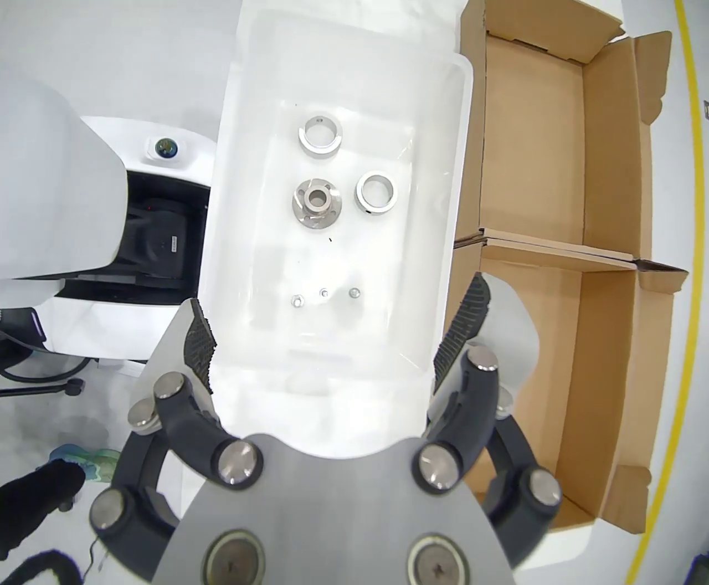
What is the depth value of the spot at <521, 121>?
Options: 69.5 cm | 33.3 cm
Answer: 33.3 cm
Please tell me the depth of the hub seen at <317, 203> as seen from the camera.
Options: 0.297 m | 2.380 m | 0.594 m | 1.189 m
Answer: 0.297 m
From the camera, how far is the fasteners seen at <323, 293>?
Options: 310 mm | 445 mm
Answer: 310 mm
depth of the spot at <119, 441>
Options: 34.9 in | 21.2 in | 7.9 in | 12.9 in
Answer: 34.9 in
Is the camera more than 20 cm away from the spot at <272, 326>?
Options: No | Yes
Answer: Yes
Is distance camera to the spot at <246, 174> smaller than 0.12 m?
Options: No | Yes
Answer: No
